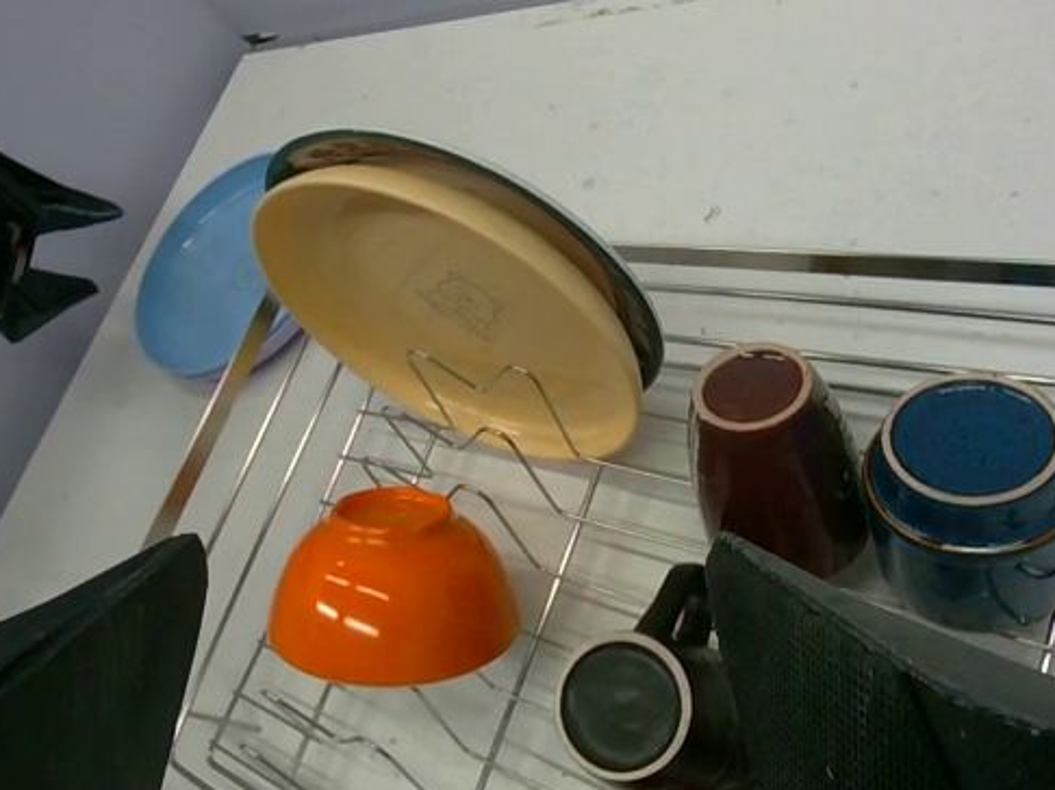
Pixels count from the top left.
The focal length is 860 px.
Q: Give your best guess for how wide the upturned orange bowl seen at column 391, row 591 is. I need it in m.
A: 0.103 meters
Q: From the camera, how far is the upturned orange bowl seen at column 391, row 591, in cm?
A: 34.9 centimeters
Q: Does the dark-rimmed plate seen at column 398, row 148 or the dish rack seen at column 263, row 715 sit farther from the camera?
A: the dish rack
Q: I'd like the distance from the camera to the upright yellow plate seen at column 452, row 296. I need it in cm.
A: 39.5 centimeters
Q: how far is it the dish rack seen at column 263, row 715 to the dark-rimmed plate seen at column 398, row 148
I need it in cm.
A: 33.9 centimeters
